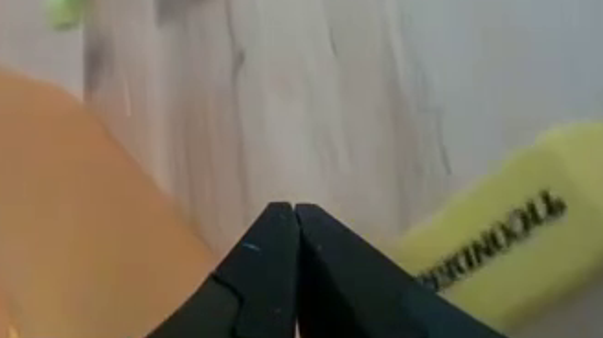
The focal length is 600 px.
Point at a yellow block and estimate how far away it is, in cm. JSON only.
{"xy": [578, 202], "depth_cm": 9.7}
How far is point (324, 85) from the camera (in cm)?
14.2
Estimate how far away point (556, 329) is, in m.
0.098
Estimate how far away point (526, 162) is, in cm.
10.4
